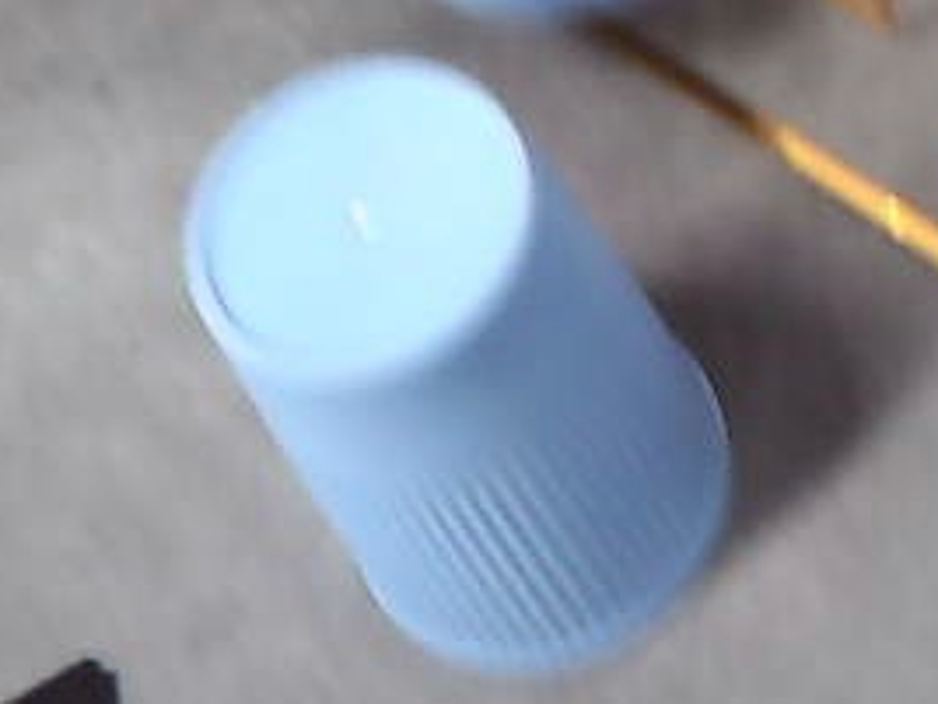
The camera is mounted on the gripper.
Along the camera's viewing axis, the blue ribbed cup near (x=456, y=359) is 0.233 metres out.
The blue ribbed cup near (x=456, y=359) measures 0.063 metres across.
